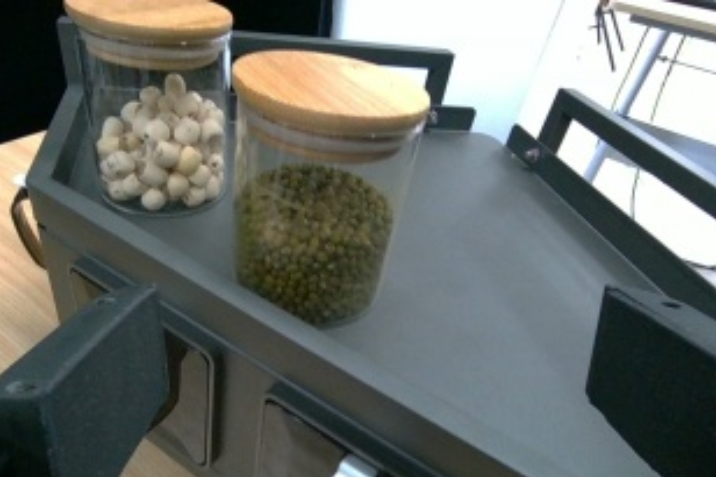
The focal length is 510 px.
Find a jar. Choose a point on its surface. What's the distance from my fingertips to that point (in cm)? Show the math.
Where the fingertips would meet: at (371, 307), depth: about 11.2 cm
Jar: at (331, 110), depth: about 14.4 cm
Ahead = object depth - fingertip depth = 14.4 - 11.2 = 3.2 cm
Right of the fingertips: about -0.9 cm
Down from the fingertips: about -5.4 cm
Straight-line distance = sqrt(ahead^2 + right^2 + down^2) = sqrt(3.2^2 + (-0.9)^2 + (-5.4)^2) = 6.3 cm
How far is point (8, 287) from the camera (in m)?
0.365
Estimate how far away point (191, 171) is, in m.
0.235
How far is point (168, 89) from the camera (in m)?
0.209
